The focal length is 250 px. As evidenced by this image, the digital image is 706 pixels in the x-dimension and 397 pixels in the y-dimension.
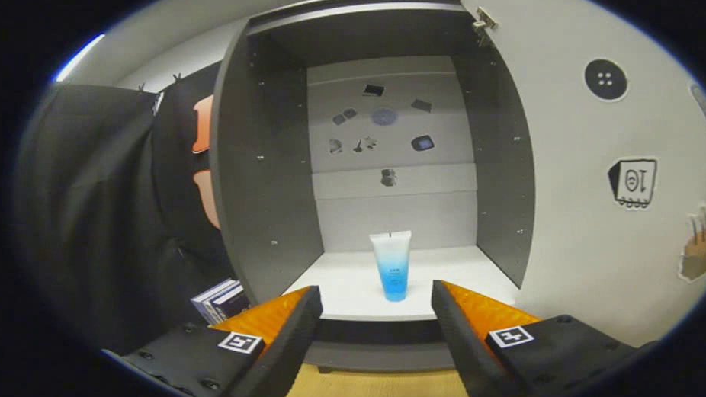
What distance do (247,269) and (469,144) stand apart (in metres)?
0.540

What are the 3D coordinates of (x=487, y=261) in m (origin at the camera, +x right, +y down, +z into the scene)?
(0.269, 0.147, 0.437)

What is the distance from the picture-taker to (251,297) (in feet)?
1.057

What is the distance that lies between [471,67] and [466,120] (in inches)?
6.08

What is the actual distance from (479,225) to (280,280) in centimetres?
44.0

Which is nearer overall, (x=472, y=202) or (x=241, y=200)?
(x=241, y=200)

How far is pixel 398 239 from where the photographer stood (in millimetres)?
306

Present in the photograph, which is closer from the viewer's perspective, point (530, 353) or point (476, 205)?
point (530, 353)

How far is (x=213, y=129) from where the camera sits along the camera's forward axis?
0.934 feet

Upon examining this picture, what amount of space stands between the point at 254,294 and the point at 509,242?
421 mm

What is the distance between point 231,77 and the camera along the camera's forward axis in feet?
0.980

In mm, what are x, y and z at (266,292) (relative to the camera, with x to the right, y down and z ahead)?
(-139, 167, 351)

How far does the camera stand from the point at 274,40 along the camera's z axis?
15.05 inches

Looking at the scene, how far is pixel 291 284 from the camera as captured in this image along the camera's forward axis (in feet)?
1.431

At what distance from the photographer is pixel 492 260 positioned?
0.429 meters

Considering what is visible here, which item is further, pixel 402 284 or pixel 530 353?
pixel 402 284

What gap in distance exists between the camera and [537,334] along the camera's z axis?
2.40 inches
